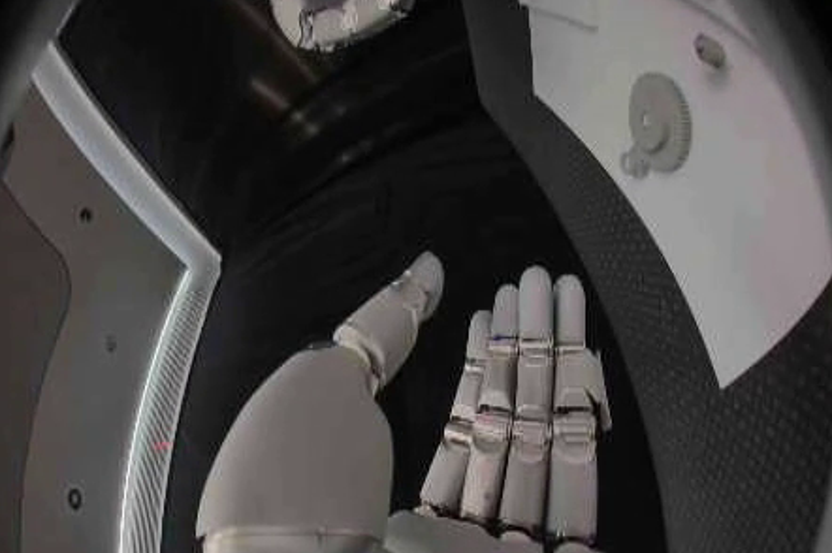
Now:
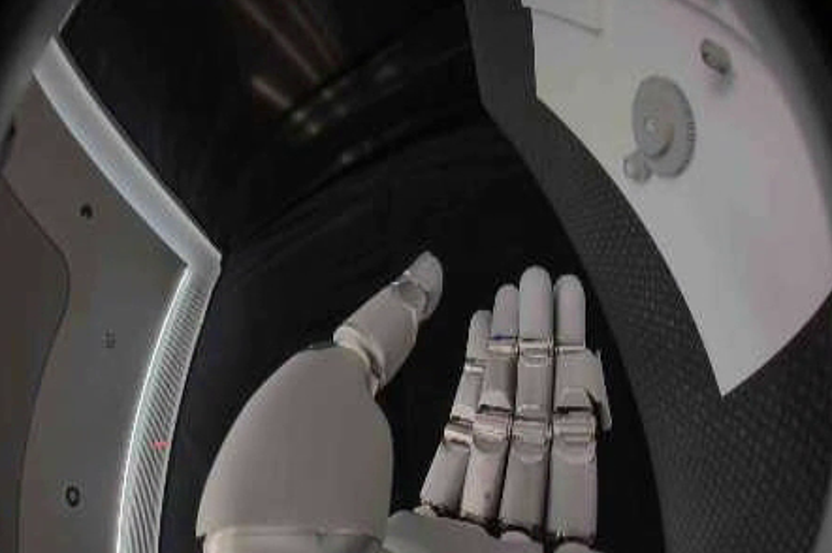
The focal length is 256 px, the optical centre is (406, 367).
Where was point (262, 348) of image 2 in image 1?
[263, 349]
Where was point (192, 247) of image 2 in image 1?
[192, 249]
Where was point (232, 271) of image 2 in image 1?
[232, 272]
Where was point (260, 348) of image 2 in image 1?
[261, 349]
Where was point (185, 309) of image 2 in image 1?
[185, 310]
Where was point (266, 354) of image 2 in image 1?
[266, 355]
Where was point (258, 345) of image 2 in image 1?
[259, 345]
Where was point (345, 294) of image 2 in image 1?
[345, 294]
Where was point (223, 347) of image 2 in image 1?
[223, 348]
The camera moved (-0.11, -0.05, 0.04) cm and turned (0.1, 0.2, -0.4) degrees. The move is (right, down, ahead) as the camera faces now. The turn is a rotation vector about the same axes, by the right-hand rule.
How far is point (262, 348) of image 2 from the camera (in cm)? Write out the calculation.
In image 1: (263, 349)
Lens distortion: too large to triangulate
Depth by eye ≈ 88.4 cm
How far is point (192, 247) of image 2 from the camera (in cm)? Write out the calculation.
In image 1: (192, 249)
Lens distortion: too large to triangulate
Depth by eye ≈ 128.0 cm
